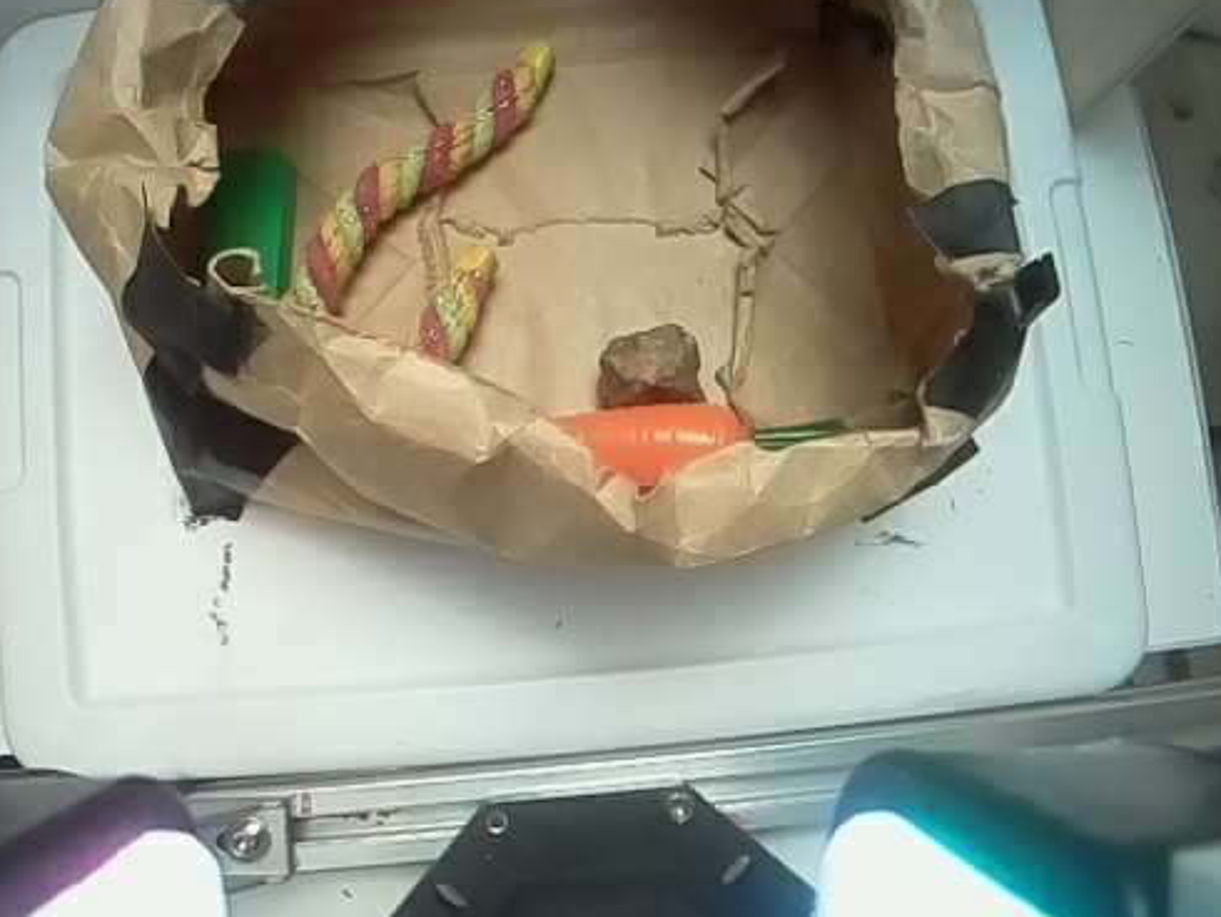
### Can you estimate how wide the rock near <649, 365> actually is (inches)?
Something like 1.3in.

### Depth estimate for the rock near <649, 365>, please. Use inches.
Estimated at 10.7in.

